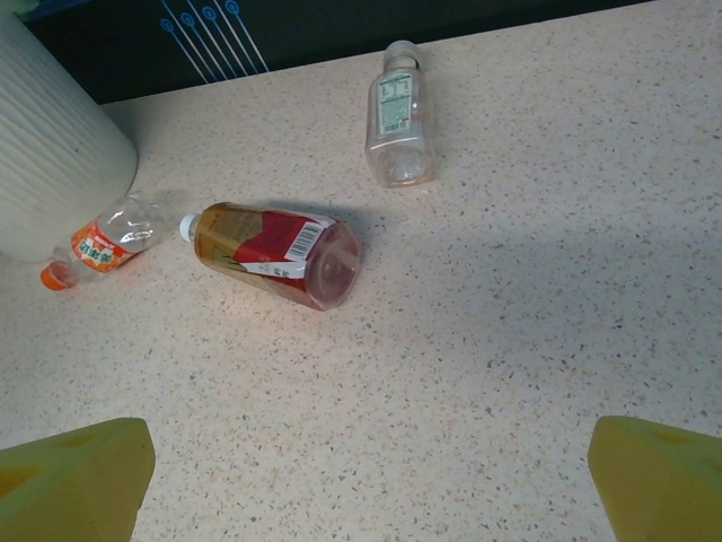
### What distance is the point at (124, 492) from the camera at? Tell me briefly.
Around 85 mm.

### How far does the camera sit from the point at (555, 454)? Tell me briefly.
About 266 mm.

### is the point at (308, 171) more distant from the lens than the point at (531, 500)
Yes.

